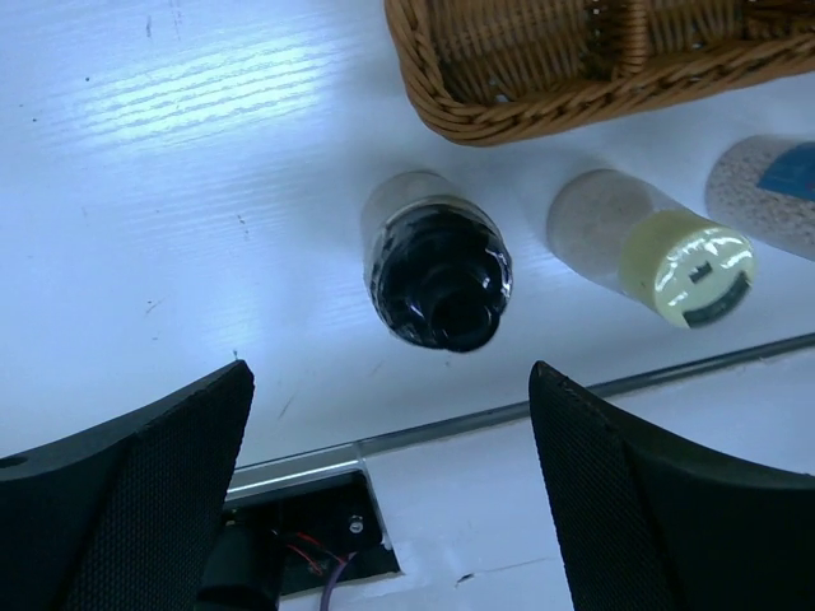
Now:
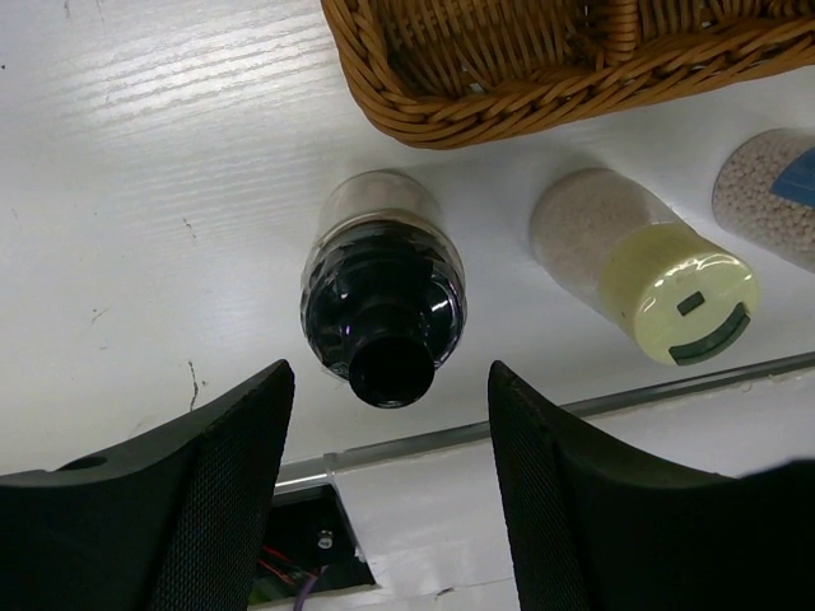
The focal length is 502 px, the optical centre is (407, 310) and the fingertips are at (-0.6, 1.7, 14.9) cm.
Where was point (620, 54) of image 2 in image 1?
[633, 66]
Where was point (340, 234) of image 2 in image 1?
[402, 216]
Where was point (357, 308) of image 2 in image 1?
[425, 274]
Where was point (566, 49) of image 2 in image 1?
[580, 65]
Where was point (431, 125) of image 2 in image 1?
[475, 125]
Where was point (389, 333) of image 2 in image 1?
[461, 287]
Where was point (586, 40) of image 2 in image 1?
[598, 57]
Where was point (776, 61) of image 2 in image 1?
[759, 73]
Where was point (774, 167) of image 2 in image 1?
[760, 165]
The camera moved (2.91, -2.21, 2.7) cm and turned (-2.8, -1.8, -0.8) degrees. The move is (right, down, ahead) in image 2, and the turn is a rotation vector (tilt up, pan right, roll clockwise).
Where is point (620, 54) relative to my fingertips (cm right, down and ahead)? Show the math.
Match in image 1: (633, 66)
Lens distortion: small
Without the rotation = (633, 66) rotated by (2.8, 1.8, 0.8) degrees = (662, 34)
Parallax in x = 662 - 620 = 42 px
Pixels from centre = 662 - 407 = 255 px
Depth = (focal length × move right - pixels from centre × move ahead) / parallax = (502 × 2.91 - 255 × 2.7) / 42 = (1460.82 - 688.5) / 42 = 772.32 / 42 = 18.4 cm
Right of the camera = (x - centre x) × depth / focal length = (620 - 407) × 18.4 / 502 = 7.8 cm
Down from the camera = (y - centre y) × depth / focal length = (54 - 310) × 18.4 / 502 = -9.4 cm
From the fingertips = (right, down, depth) - fingertips = (7.8, -9.4, 18.4) - (-0.6, 1.7, 14.9) = (8.4, -11.1, 3.5) cm
Between the fingers? no
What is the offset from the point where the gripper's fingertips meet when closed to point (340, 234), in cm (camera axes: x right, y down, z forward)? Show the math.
Match in image 1: (402, 216)
Lens distortion: small
Without the rotation = (402, 216) rotated by (2.8, 1.8, 0.8) degrees = (419, 190)
Parallax in x = 419 - 340 = 79 px
Pixels from centre = 419 - 407 = 12 px
Depth = (focal length × move right - pixels from centre × move ahead) / parallax = (502 × 2.91 - 12 × 2.7) / 79 = (1460.82 - 32.4) / 79 = 1428.42 / 79 = 18.1 cm
Right of the camera = (x - centre x) × depth / focal length = (340 - 407) × 18.1 / 502 = -2.4 cm
Down from the camera = (y - centre y) × depth / focal length = (234 - 310) × 18.1 / 502 = -2.7 cm
From the fingertips = (right, down, depth) - fingertips = (-2.4, -2.7, 18.1) - (-0.6, 1.7, 14.9) = (-1.8, -4.4, 3.2) cm
Between the fingers? no
